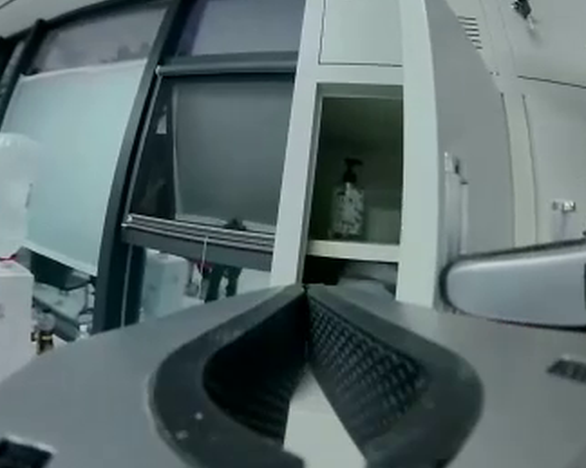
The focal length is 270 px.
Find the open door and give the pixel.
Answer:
(427, 145)

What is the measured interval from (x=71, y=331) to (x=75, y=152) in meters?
1.080

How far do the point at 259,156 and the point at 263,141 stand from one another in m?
0.068

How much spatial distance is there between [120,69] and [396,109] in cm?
171.1

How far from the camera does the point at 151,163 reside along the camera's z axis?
1218mm

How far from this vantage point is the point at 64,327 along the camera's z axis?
1436 mm

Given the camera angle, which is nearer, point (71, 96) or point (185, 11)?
point (185, 11)

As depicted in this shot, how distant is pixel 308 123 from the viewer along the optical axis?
12.69 inches

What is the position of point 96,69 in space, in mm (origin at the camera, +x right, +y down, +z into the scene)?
(-1303, -982, 1320)

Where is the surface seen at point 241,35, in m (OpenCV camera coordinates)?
(-0.289, -1.053, 1.192)

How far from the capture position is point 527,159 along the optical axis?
10.60 inches

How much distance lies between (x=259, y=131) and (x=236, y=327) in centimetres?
118.8

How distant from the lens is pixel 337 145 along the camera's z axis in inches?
22.32

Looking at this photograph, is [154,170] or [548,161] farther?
[154,170]

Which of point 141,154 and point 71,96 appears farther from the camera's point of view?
point 71,96

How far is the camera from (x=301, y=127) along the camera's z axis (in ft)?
1.063

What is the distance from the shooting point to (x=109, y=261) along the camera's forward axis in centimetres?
112.4

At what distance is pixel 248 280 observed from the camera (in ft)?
4.182
